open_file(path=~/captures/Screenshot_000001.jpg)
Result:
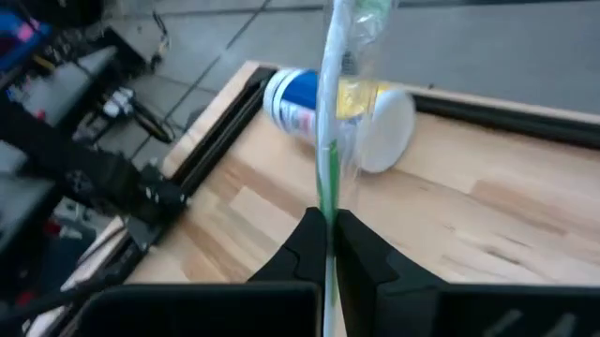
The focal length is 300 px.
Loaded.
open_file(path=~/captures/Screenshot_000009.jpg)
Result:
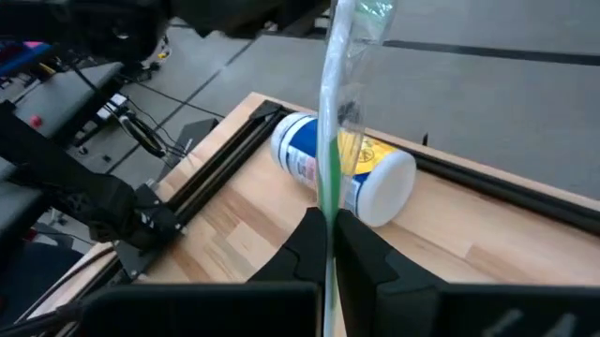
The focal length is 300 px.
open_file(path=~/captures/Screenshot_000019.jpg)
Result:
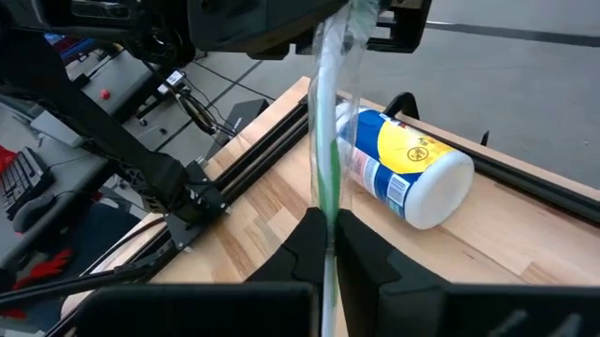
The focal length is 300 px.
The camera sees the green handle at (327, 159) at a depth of 104 millimetres.
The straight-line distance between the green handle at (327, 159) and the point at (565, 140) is 1615 millimetres.
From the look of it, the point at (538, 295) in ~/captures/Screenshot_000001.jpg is 35 millimetres from the camera.
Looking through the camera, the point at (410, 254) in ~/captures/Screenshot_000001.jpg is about 349 millimetres away.
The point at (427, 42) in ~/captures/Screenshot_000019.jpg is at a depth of 2081 millimetres.
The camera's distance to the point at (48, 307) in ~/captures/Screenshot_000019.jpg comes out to 646 millimetres.
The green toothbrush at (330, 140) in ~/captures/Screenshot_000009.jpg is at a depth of 103 millimetres.
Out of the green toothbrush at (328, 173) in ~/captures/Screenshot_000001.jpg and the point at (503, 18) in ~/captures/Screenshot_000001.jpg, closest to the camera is the green toothbrush at (328, 173) in ~/captures/Screenshot_000001.jpg.
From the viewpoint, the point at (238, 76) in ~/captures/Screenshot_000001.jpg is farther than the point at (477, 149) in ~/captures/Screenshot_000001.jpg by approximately 384 millimetres.
